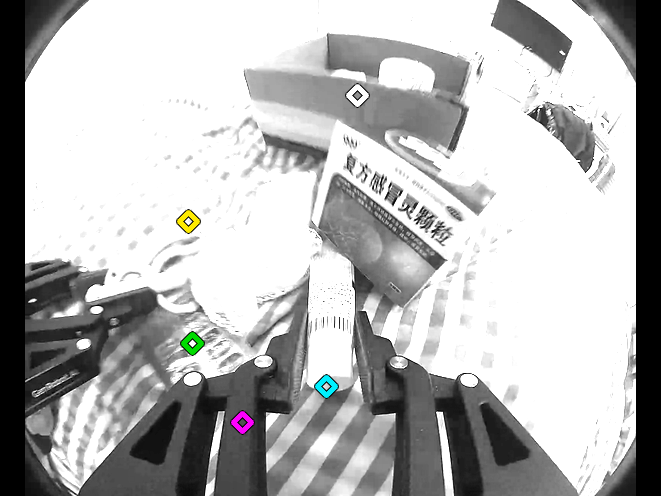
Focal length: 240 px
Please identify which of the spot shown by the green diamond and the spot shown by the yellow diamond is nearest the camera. the spot shown by the green diamond
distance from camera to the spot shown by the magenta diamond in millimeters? 47 mm
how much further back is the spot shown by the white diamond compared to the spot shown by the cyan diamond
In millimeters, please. 59 mm
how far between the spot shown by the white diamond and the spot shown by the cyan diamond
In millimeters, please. 198 mm
